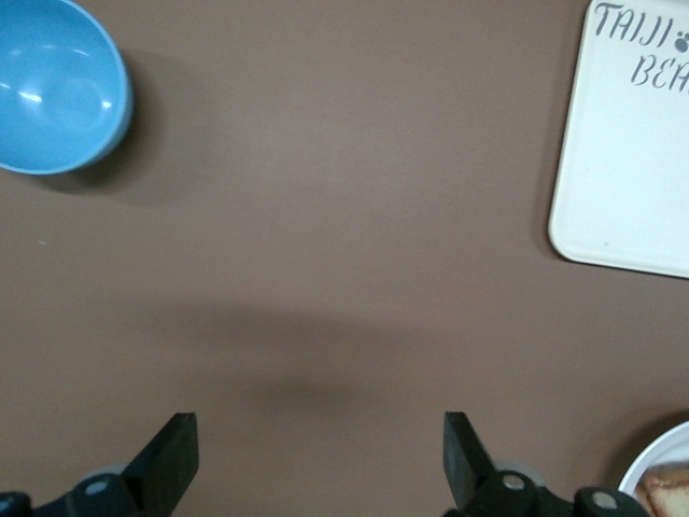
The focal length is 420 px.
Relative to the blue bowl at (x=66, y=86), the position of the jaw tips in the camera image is lower.
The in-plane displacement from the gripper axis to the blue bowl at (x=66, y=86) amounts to 226 millimetres left and 193 millimetres up.
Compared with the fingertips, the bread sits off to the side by 313 millimetres right.
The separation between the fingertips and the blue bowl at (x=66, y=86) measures 358 millimetres.
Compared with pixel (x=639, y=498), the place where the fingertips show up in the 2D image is higher.
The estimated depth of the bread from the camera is 398 millimetres.
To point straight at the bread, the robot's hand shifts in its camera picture down.
